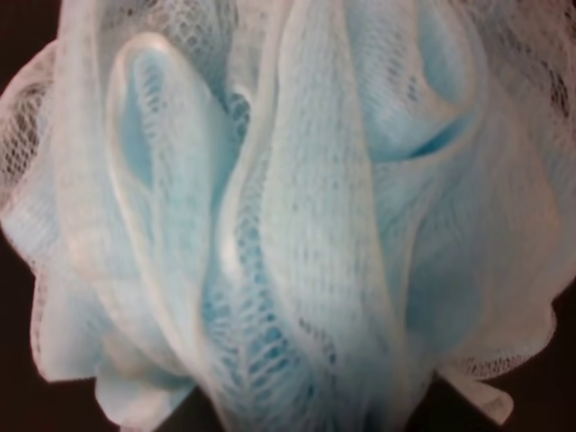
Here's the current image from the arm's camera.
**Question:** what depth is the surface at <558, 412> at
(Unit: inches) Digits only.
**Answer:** 10.8

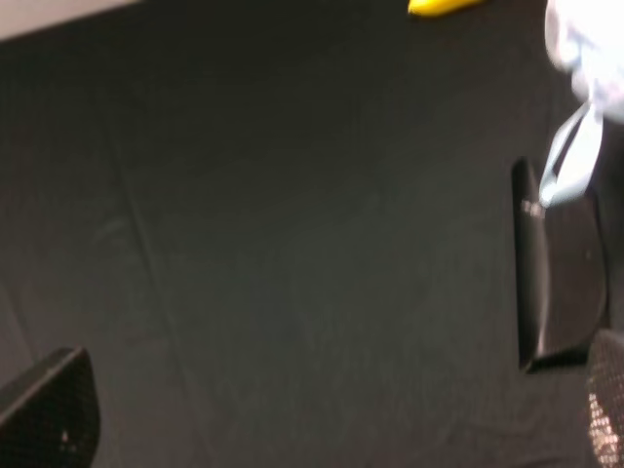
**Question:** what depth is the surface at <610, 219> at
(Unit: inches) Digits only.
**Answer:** 19.1

